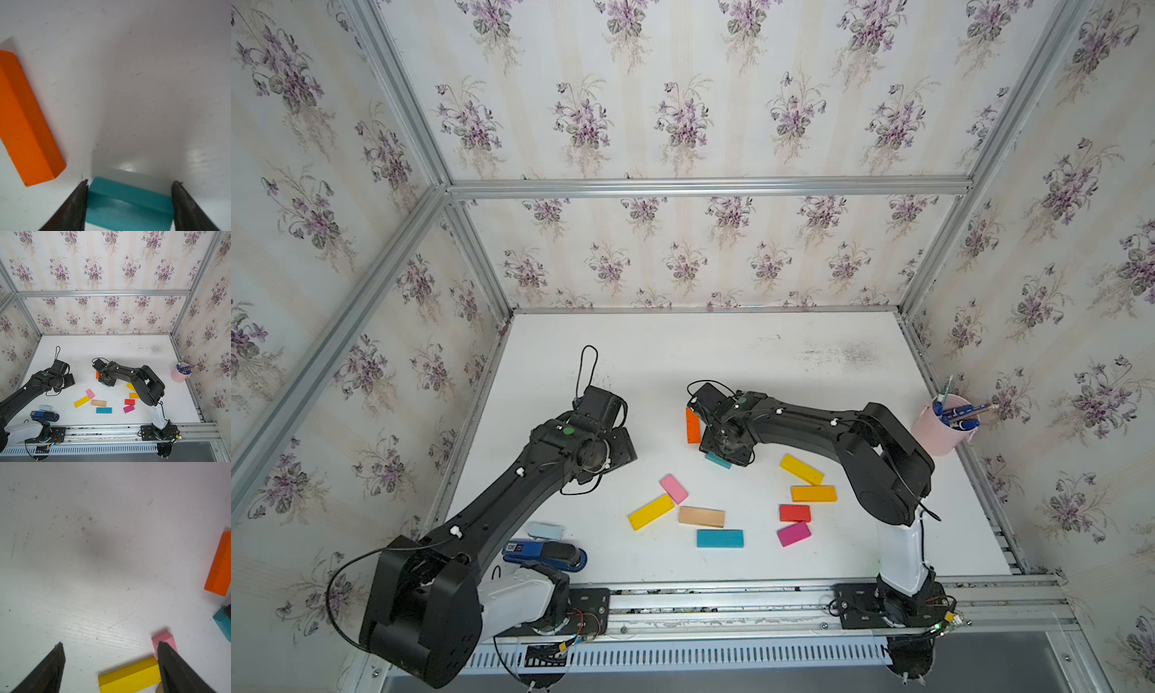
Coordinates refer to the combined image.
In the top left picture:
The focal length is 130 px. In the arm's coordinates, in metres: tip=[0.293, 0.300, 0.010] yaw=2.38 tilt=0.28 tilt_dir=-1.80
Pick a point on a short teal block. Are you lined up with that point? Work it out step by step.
Short teal block: pixel (127, 206)
Spot straight below the gripper: (126, 189)
Offset right in the picture ≈ 0.002 m
Offset up in the picture ≈ -0.001 m
Picture right, in the arm's axes = (cos(yaw), sin(yaw)) = (cos(2.38), sin(2.38)) = (-0.724, 0.690)
Picture up, in the arm's axes = (-sin(yaw), cos(yaw)) = (-0.690, -0.724)
Move = offset right × picture right + offset up × picture up = 0.002 × (-0.724, 0.690) + (-0.001) × (-0.690, -0.724) = (-0.001, 0.002) m
New position = tip + move = (0.293, 0.300) + (-0.001, 0.002) = (0.292, 0.302) m
Length of the move = √((-0.001)² + 0.002²) = 0.002 m
Lined up (within 0.02 m)? 0.002 < 0.02, so yes
